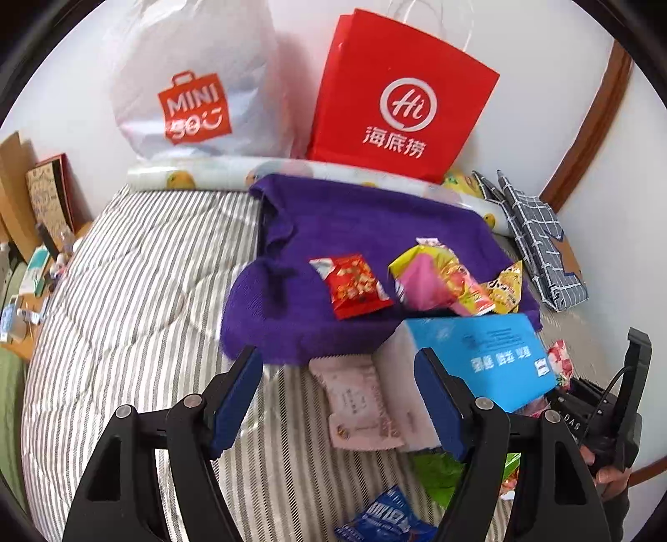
What distance is the purple towel from the camera at? [mm]
Answer:
310 mm
Which is the closer of the two, the pink-and-yellow packet at (434, 279) or the pink packet at (361, 400)?
Answer:
the pink packet
How much jaw opening does the red packet at (354, 286) require? [mm]
Answer:
42 mm
How far into the scene is the white plastic bag, counting from the camera? [mm]
Answer:
190 mm
